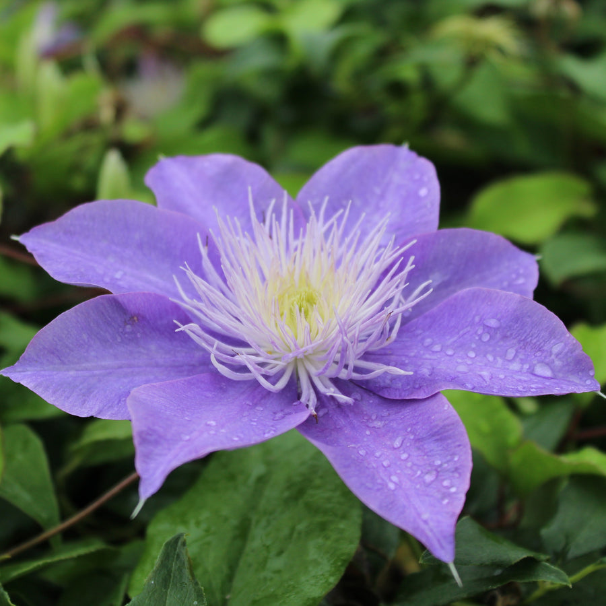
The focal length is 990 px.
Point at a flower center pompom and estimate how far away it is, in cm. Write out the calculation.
Location: (299, 302)
Edges: (186, 308), (429, 292)
Apparent size = sqrt((429 - 186)**2 + (308 - 292)**2) = 244 px
Physical size ~ 4.9 cm
Depth = focal length * physical size / apparent size = 990 * 4.9 / 244 = 19.9 cm
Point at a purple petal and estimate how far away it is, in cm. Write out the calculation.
Location: (484, 351)
Edges: (367, 355), (581, 349)
Apparent size = sqrt((581 - 367)**2 + (355 - 349)**2) = 214 px
Physical size ~ 4.0 cm
Depth = focal length * physical size / apparent size = 990 * 4.0 / 214 = 18.5 cm
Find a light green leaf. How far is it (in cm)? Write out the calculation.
Location: (531, 205)
Edges: (468, 218), (590, 195)
Apparent size = sqrt((590 - 468)**2 + (218 - 195)**2) = 124 px
Physical size ~ 4.0 cm
Depth = focal length * physical size / apparent size = 990 * 4.0 / 124 = 31.9 cm
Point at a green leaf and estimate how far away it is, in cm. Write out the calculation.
Location: (484, 548)
Edges: (425, 552), (547, 556)
Apparent size = sqrt((547 - 425)**2 + (556 - 552)**2) = 122 px
Physical size ~ 2.3 cm
Depth = focal length * physical size / apparent size = 990 * 2.3 / 122 = 18.7 cm
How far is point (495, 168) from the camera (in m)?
0.366
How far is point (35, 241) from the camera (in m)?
0.195
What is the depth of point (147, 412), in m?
0.168
